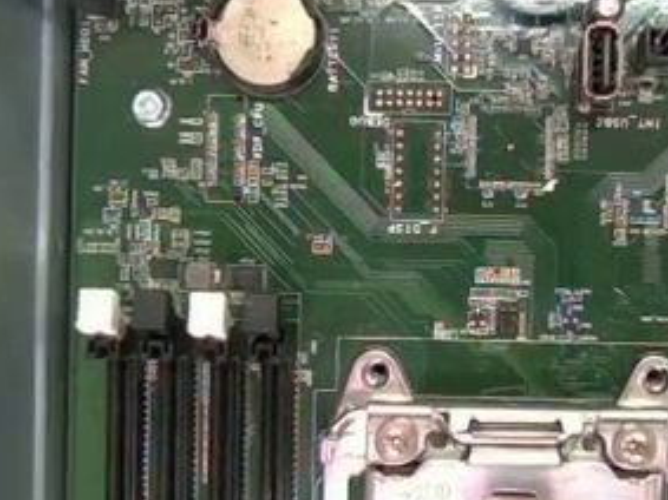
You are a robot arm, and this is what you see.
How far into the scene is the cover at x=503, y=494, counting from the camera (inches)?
Close to 7 in.
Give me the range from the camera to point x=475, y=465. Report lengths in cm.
Around 18 cm.
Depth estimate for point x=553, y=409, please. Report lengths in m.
That's 0.18 m.
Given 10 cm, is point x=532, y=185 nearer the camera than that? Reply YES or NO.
NO.
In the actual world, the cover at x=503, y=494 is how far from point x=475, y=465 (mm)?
Close to 8 mm.
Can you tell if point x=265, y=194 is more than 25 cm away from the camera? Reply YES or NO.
NO.
